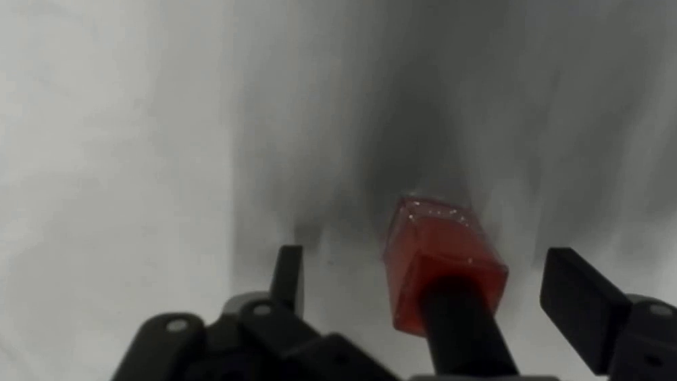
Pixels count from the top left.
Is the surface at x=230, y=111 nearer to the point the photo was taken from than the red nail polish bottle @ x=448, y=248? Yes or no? no
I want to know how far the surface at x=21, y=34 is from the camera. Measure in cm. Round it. about 16 cm
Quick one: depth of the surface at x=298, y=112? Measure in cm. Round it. about 16 cm
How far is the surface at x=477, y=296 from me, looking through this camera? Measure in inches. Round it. about 5 in
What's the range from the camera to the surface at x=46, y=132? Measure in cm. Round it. about 17 cm
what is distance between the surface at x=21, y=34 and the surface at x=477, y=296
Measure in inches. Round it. about 6 in
